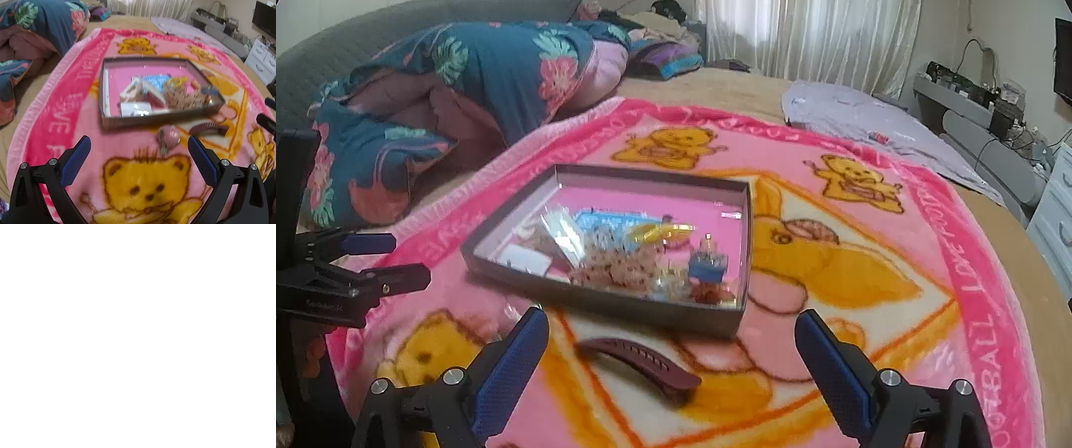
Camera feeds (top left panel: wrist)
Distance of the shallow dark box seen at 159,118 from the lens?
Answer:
~22.5 cm.
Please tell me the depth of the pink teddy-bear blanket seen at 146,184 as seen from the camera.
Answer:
~16.2 cm.
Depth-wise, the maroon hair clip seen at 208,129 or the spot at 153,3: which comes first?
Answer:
The maroon hair clip seen at 208,129.
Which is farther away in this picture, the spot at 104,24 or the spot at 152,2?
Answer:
The spot at 152,2.
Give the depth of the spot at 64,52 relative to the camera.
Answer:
~34.0 cm.
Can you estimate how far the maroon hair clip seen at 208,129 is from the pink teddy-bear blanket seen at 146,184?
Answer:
~16.8 cm.
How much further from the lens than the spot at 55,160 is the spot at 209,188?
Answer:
~8.9 cm.
